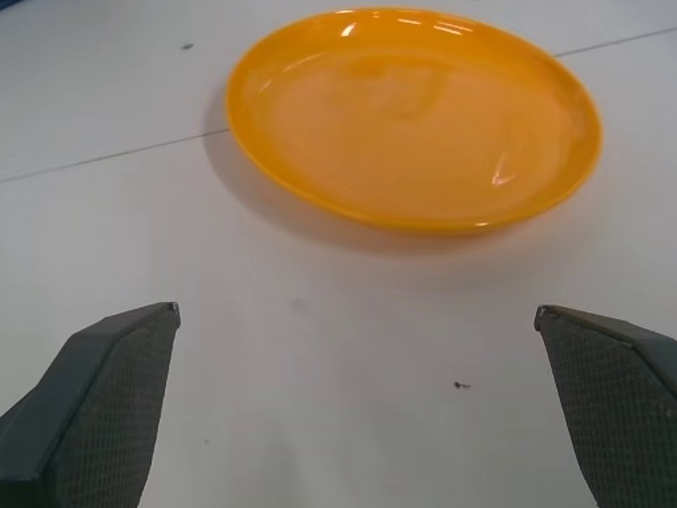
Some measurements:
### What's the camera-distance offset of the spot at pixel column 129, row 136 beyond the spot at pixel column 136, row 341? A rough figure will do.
206 mm

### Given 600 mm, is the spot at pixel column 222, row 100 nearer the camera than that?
yes

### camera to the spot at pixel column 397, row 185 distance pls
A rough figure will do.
257 mm

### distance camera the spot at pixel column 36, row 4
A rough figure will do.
376 mm

